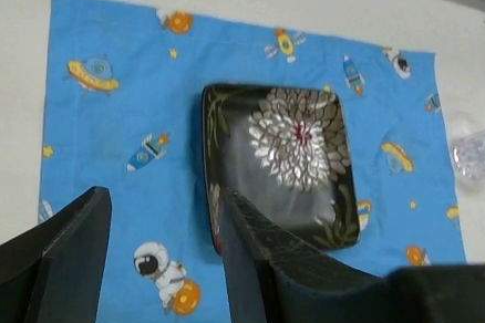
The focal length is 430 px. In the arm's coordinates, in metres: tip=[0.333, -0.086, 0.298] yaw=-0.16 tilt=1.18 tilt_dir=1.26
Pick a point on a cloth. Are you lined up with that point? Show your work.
Cloth: pixel (130, 66)
Going straight down, the gripper lands at: (70, 241)
Error right in the picture ≈ 0.053 m
Error up in the picture ≈ 0.188 m
Picture right, in the arm's axes = (cos(yaw), sin(yaw)) = (cos(-0.16), sin(-0.16)) = (0.987, -0.159)
Picture up, in the arm's axes = (-sin(yaw), cos(yaw)) = (0.159, 0.987)
Move = error right · picture right + error up · picture up = 0.053 · (0.987, -0.159) + 0.188 · (0.159, 0.987) = (0.082, 0.177) m
New position = tip + move = (0.333, -0.086) + (0.082, 0.177) = (0.415, 0.091) m
Length of the move = √(0.082² + 0.177²) = 0.195 m
Lined up (within 0.02 m)? 0.195 ≥ 0.02, so no
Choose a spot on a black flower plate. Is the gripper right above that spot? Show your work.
Black flower plate: pixel (276, 142)
Going straight down, the gripper lands at: (70, 241)
Error right in the picture ≈ 0.229 m
Error up in the picture ≈ 0.117 m
Picture right, in the arm's axes = (cos(yaw), sin(yaw)) = (cos(-0.16), sin(-0.16)) = (0.987, -0.159)
Picture up, in the arm's axes = (-sin(yaw), cos(yaw)) = (0.159, 0.987)
Move = error right · picture right + error up · picture up = 0.229 · (0.987, -0.159) + 0.117 · (0.159, 0.987) = (0.245, 0.079) m
New position = tip + move = (0.333, -0.086) + (0.245, 0.079) = (0.578, -0.007) m
Length of the move = √(0.245² + 0.079²) = 0.257 m
Lined up (within 0.02 m)? 0.257 ≥ 0.02, so no
